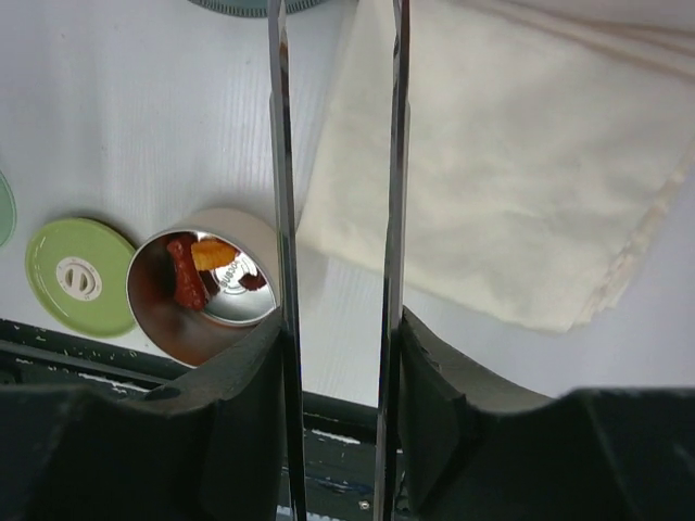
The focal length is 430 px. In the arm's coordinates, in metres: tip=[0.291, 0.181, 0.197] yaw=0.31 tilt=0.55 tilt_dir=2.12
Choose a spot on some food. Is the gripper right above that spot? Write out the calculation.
Food: pixel (213, 254)
Where the gripper would land: (376, 202)
Error right in the image ≈ -0.125 m
Error up in the image ≈ -0.042 m
Image right, in the arm's axes = (cos(yaw), sin(yaw)) = (cos(0.31), sin(0.31)) = (0.952, 0.305)
Image up, in the arm's axes = (-sin(yaw), cos(yaw)) = (-0.305, 0.952)
Move = error right * image right + error up * image up = -0.125 * (0.952, 0.305) + (-0.042) * (-0.305, 0.952) = (-0.106, -0.078) m
Target = tip + move = (0.291, 0.181) + (-0.106, -0.078) = (0.185, 0.103) m
Length of the move = sqrt((-0.106)^2 + (-0.078)^2) = 0.132 m
Lined up (within 0.02 m)? 0.132 >= 0.02, so no
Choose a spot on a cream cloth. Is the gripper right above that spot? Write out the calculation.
Cream cloth: pixel (554, 122)
Where the gripper would land: (376, 202)
Error right in the image ≈ 0.112 m
Error up in the image ≈ 0.058 m
Image right, in the arm's axes = (cos(yaw), sin(yaw)) = (cos(0.31), sin(0.31)) = (0.952, 0.305)
Image up, in the arm's axes = (-sin(yaw), cos(yaw)) = (-0.305, 0.952)
Move = error right * image right + error up * image up = 0.112 * (0.952, 0.305) + 0.058 * (-0.305, 0.952) = (0.089, 0.089) m
Target = tip + move = (0.291, 0.181) + (0.089, 0.089) = (0.380, 0.270) m
Length of the move = sqrt(0.089^2 + 0.089^2) = 0.126 m
Lined up (within 0.02 m)? 0.126 >= 0.02, so no
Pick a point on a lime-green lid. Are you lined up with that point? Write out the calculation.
Lime-green lid: pixel (78, 259)
Where the gripper would land: (376, 202)
Error right in the image ≈ -0.260 m
Error up in the image ≈ -0.060 m
Image right, in the arm's axes = (cos(yaw), sin(yaw)) = (cos(0.31), sin(0.31)) = (0.952, 0.305)
Image up, in the arm's axes = (-sin(yaw), cos(yaw)) = (-0.305, 0.952)
Move = error right * image right + error up * image up = -0.260 * (0.952, 0.305) + (-0.060) * (-0.305, 0.952) = (-0.229, -0.136) m
Target = tip + move = (0.291, 0.181) + (-0.229, -0.136) = (0.062, 0.045) m
Length of the move = sqrt((-0.229)^2 + (-0.136)^2) = 0.266 m
Lined up (within 0.02 m)? 0.266 >= 0.02, so no
